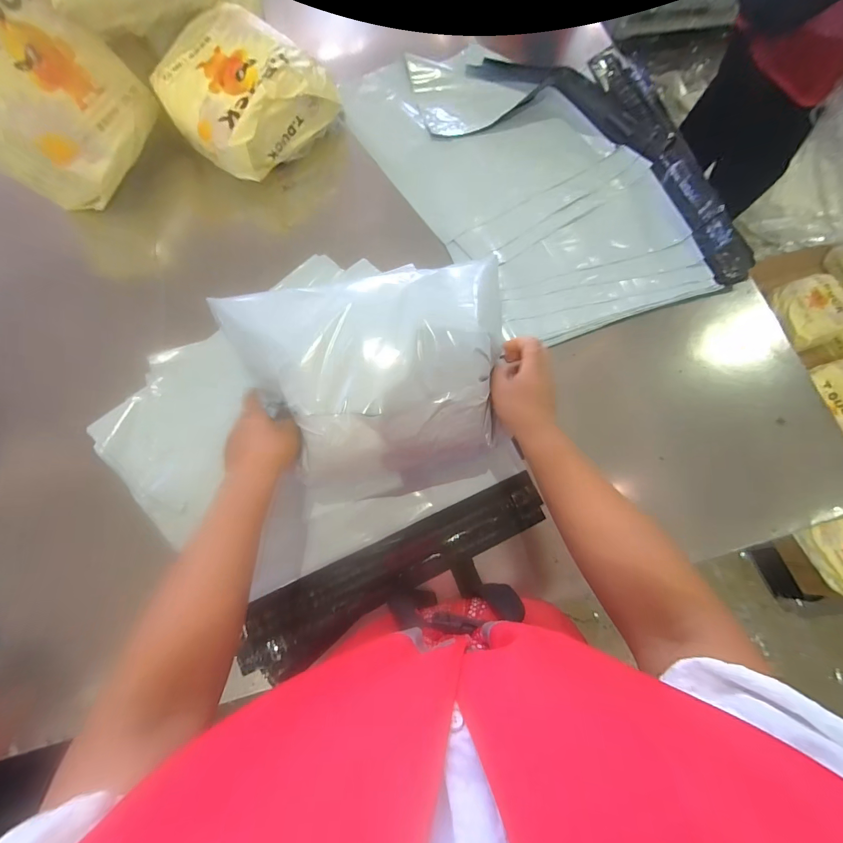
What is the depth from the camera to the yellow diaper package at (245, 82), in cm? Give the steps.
Edges: (180, 32), (311, 144)
Real size across the view ~ 30.4 cm
Apparent size = sqrt((311 - 180)**2 + (144 - 32)**2) = 172 px
Focal length ~ 380 px
Distance from the camera = focal length * real size / apparent size = 380 * 30.4 / 172 = 67.2 cm
